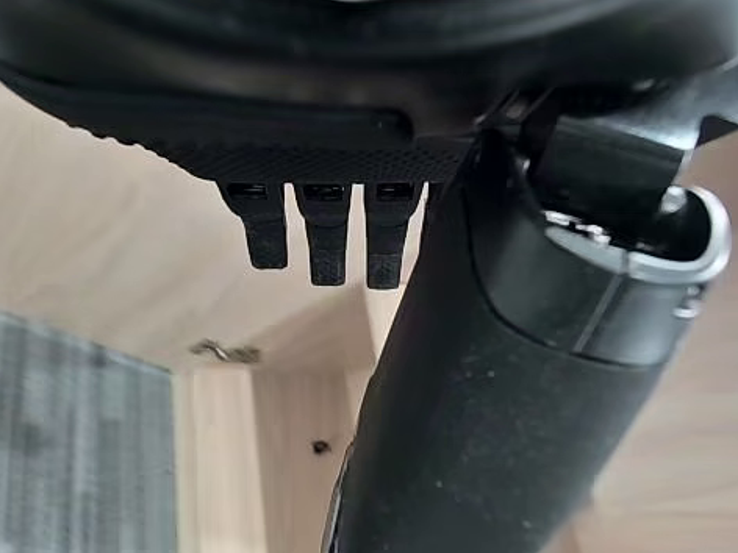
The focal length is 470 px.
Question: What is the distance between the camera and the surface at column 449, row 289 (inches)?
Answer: About 2.4 in.

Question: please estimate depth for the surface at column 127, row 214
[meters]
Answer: About 0.421 m.

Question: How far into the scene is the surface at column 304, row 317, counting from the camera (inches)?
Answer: About 23.2 in.

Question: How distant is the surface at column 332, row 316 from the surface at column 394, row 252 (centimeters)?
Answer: About 43.9 cm.

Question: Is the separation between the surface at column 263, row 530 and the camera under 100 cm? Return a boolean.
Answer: True

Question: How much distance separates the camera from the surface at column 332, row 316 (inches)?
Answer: About 23.2 in.

